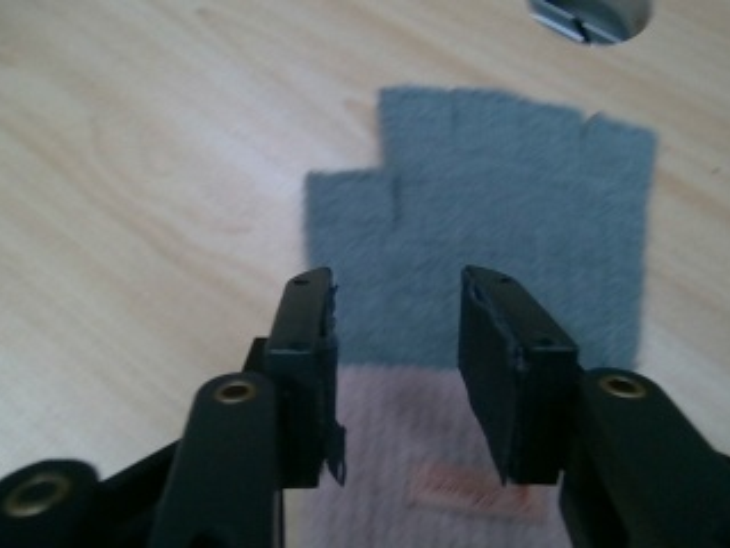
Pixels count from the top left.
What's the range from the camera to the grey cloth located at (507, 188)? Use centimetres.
17.9 cm
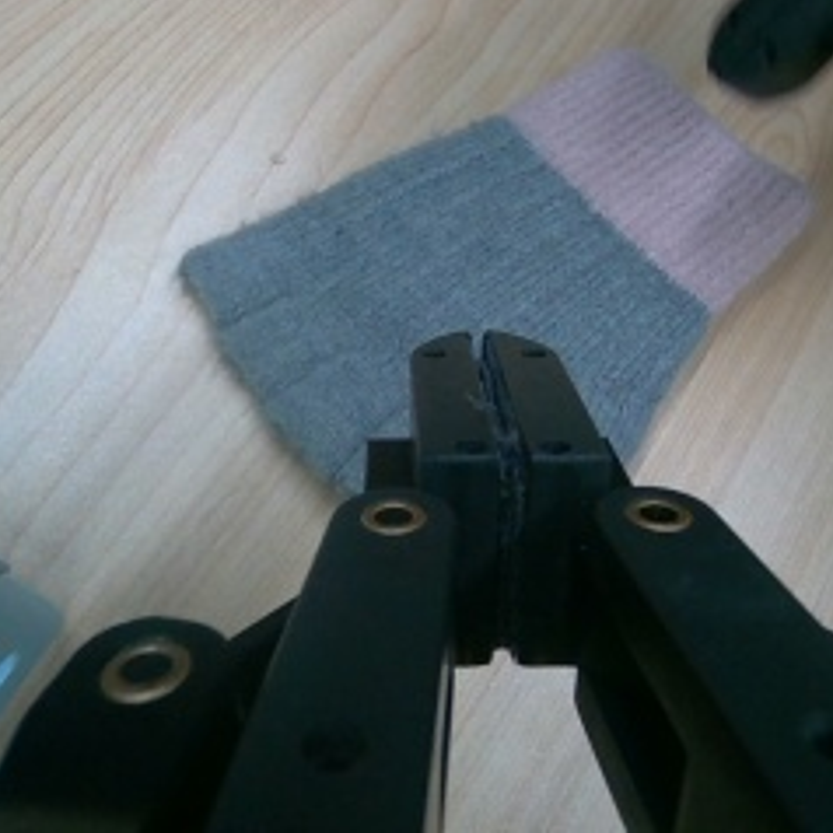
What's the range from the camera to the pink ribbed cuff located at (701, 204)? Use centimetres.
23.2 cm
